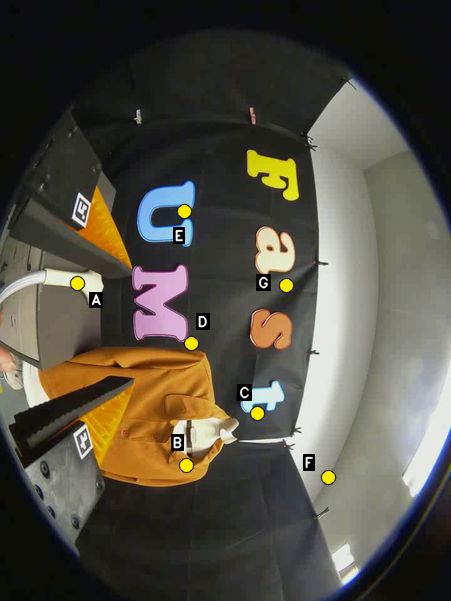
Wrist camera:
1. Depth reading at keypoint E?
86.5 centimeters.
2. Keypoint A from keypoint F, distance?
316.0 centimeters.
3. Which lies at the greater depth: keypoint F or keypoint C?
Keypoint F.
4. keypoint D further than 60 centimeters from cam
Yes.
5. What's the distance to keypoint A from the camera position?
40.3 centimeters.
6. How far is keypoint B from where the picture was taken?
42.0 centimeters.
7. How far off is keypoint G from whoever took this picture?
101.0 centimeters.
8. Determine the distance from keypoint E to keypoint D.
62.6 centimeters.
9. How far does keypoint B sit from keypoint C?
79.9 centimeters.
